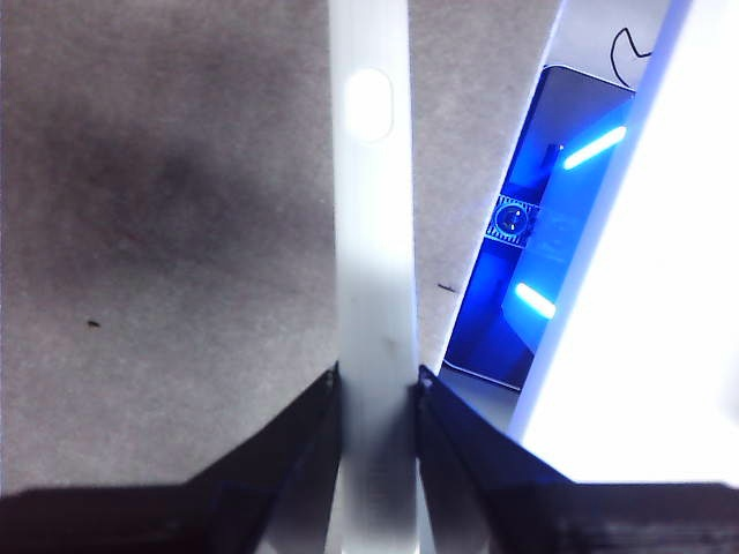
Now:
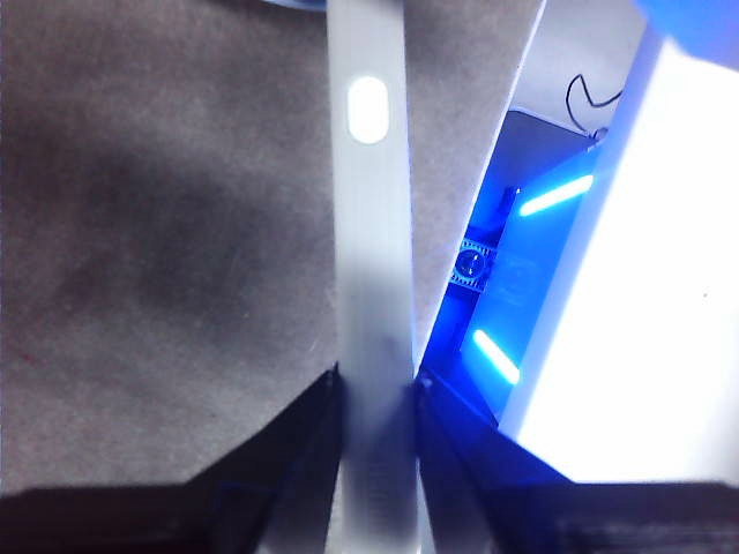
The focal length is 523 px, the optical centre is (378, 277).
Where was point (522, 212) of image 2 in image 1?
[566, 166]
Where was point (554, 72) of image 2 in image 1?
[597, 27]
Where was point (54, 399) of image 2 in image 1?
[157, 279]
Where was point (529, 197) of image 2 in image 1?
[571, 152]
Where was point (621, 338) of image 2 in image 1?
[670, 226]
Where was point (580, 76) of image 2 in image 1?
[625, 30]
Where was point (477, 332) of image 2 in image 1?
[519, 286]
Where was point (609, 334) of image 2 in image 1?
[658, 221]
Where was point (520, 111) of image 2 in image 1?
[562, 66]
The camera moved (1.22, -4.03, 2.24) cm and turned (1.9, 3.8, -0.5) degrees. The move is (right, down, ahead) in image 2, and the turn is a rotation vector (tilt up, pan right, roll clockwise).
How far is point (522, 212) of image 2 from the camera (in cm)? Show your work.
In image 1: (566, 166)
Lens distortion: small
Without the rotation = (566, 166) rotated by (-1.9, -3.8, 0.5) degrees = (527, 188)
Shift in y = 188 - 212 = -24 px
Pixels from centre = 188 - 277 = -89 px
Depth = (focal length * move down - pixels from centre * move ahead) / shift = (523 * (-4.03) - (-89) * 2.24) / (-24) = (-2107.69 - (-199.36)) / (-24) = -1908.33 / (-24) = 79.5 cm
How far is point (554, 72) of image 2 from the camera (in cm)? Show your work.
In image 1: (597, 27)
Lens distortion: small
Without the rotation = (597, 27) rotated by (-1.9, -3.8, 0.5) degrees = (556, 56)
Shift in y = 56 - 72 = -16 px
Pixels from centre = 56 - 277 = -221 px
Depth = (focal length * move down - pixels from centre * move ahead) / shift = (523 * (-4.03) - (-221) * 2.24) / (-16) = (-2107.69 - (-495.04)) / (-16) = -1612.65 / (-16) = 100.8 cm
